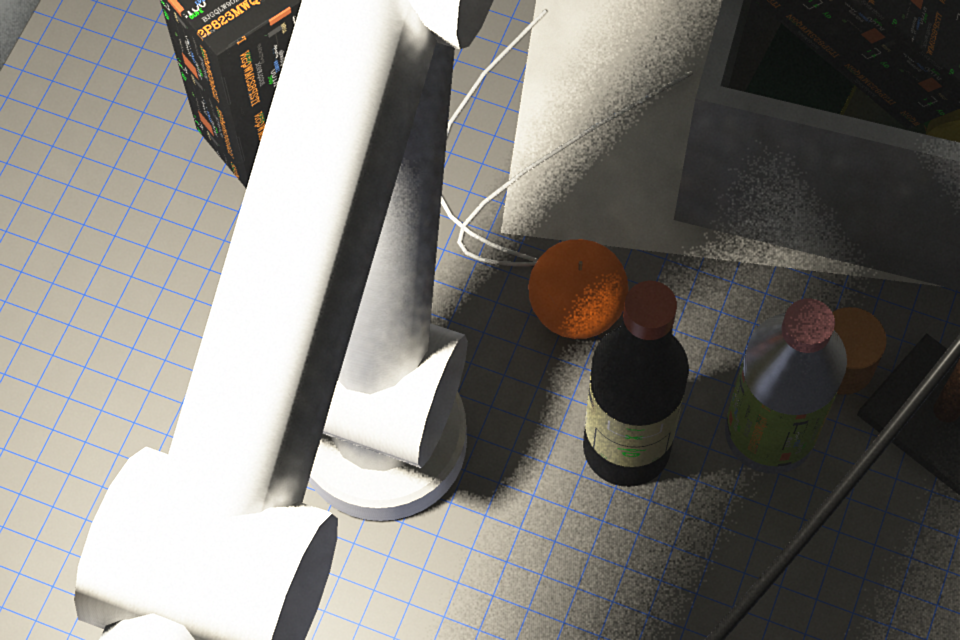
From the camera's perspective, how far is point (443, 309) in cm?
136.6

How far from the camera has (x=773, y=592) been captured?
128.0 cm

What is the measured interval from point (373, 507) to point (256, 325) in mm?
409

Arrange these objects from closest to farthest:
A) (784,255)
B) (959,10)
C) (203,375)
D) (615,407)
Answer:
1. (203,375)
2. (615,407)
3. (959,10)
4. (784,255)

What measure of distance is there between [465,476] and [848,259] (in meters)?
0.314

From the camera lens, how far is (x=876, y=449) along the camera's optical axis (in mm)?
1093

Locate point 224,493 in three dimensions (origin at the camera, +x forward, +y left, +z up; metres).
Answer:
(0.881, 0.116, -0.079)

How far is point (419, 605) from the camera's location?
50.35 inches

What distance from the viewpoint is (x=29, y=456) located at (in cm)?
132.4

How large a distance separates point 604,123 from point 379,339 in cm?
36.3

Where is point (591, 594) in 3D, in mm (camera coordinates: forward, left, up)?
(1281, -74, -181)

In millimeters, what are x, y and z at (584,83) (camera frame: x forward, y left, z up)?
(1440, -77, 175)

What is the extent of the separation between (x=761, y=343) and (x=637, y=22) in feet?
1.179

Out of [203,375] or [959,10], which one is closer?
[203,375]

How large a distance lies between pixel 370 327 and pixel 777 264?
37.7 centimetres

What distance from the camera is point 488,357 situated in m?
1.351

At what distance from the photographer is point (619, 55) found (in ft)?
4.756

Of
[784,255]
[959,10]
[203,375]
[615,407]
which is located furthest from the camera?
[784,255]

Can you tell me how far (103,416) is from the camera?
133.6 centimetres

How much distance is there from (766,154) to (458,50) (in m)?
0.286

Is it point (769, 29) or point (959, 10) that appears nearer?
point (959, 10)

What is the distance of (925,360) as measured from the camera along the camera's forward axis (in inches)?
52.39
